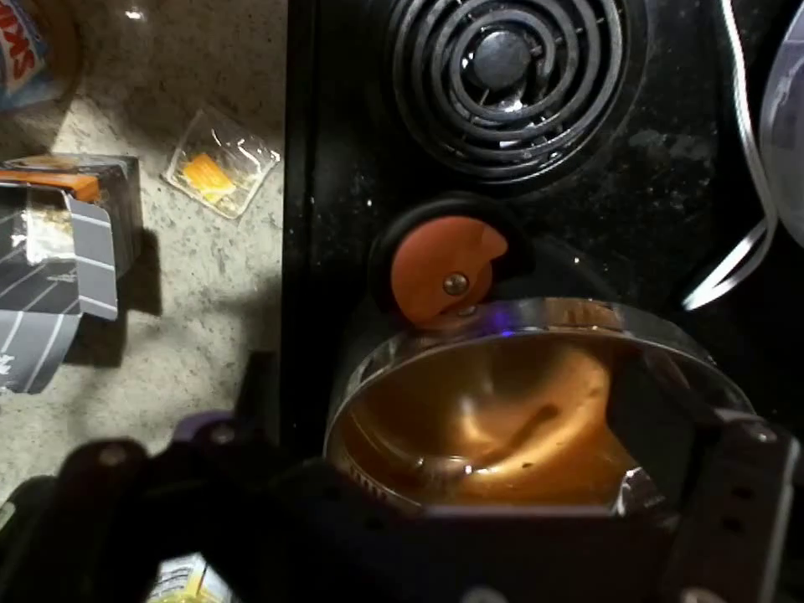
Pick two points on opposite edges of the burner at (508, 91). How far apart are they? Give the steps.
True size ~ 14.4 cm
Edges: (394, 91), (613, 91)
Size in pixels = 613 - 394 = 219 px
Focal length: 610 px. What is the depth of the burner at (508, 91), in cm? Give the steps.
Depth = focal length * true size / size in pixels = 610 * 14.4 / 219 = 40.1 cm
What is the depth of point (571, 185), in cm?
44.2
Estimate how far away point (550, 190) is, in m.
0.444
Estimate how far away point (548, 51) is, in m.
0.399
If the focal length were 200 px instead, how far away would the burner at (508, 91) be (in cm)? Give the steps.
Depth = focal length * true size / size in pixels = 200 * 14.4 / 219 = 13.2 cm
